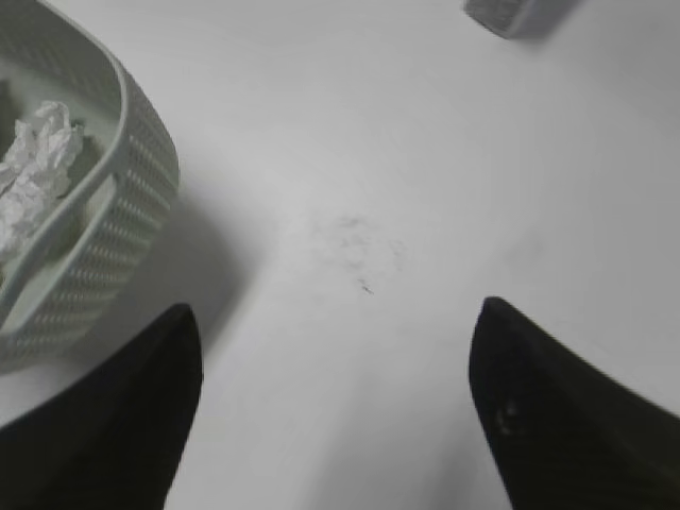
1. Depth reading at the point at (453,337)? Roughly is fine.
approximately 313 millimeters
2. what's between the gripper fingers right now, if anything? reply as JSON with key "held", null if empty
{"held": null}
3. What's the distance to the point at (470,160) from the camera position? Roughly is fine.
approximately 336 millimeters
4. Tell me the distance between the camera and the basket at (128,202). Roughly is fine.
approximately 195 millimeters
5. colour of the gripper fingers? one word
black
6. distance camera the point at (135,345)
Roughly is fine.
approximately 97 millimeters
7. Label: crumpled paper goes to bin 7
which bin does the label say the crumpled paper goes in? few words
bin 7
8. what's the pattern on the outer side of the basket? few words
rows of small holes
